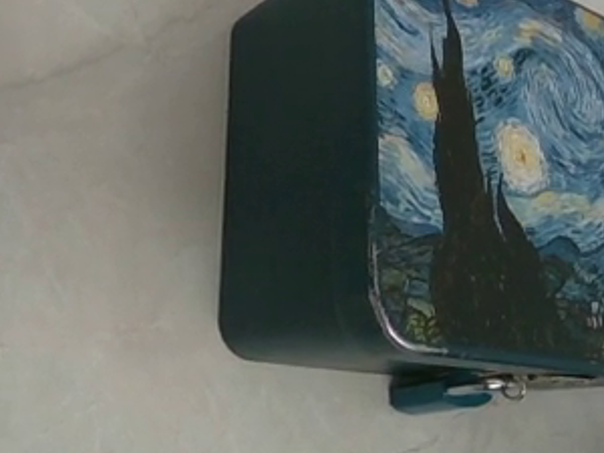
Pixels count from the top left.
| Euclidean the padlock located at (458, 393)–the point at (351, 413) (centimeters) | 3.6 |
| camera depth of the point at (500, 71) (centimeters) | 24.5 |
| depth of the point at (351, 413) (centimeters) | 27.9 |
| range offset the padlock located at (458, 393) behind the point at (546, 311) (centimeters) | 3.8 |
| camera-to-point at (546, 77) distance (centimeters) | 26.0 |
| 3D distance between the point at (500, 71) and the point at (546, 311) (centimeters) | 7.2 |
